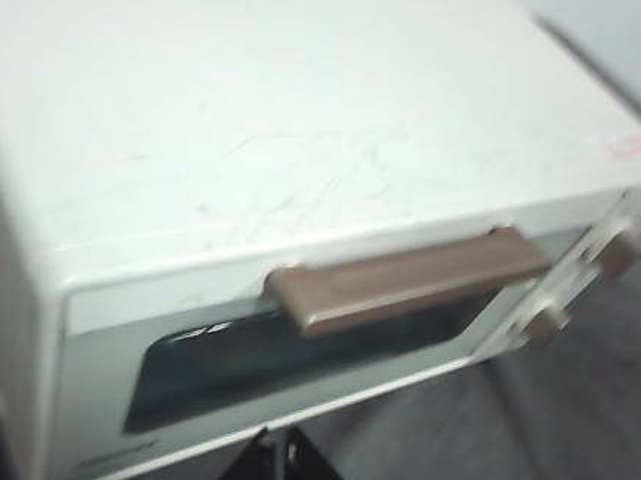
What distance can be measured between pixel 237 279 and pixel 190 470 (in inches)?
7.77

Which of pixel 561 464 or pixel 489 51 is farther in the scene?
pixel 561 464

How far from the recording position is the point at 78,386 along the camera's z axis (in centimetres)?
25.1

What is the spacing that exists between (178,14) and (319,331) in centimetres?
16.9

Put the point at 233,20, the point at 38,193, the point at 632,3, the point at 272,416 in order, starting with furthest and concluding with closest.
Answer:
the point at 632,3 > the point at 272,416 > the point at 233,20 > the point at 38,193

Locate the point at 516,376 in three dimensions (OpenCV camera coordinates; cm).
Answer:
(15.4, 10.8, 53.9)

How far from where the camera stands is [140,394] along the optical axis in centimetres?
28.1

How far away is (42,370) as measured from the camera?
232 mm

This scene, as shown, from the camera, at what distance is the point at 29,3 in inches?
11.17

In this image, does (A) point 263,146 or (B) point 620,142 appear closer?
(A) point 263,146

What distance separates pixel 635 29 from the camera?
3.916ft

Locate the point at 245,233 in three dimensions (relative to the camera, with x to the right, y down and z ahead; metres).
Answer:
(-0.026, -0.002, 0.237)

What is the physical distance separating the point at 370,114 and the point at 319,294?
0.106 metres

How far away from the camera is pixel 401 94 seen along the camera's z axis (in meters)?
0.339

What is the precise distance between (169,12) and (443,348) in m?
0.261

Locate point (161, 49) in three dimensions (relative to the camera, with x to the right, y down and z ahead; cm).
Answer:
(-6.8, -8.1, 29.4)

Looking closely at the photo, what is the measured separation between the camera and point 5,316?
0.256 meters

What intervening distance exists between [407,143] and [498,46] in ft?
0.469

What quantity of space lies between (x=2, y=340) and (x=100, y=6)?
0.151 meters

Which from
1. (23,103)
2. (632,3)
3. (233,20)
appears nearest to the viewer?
(23,103)

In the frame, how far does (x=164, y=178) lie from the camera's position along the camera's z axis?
0.240 metres

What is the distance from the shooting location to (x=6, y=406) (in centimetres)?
30.0

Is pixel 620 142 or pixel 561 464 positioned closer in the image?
pixel 620 142
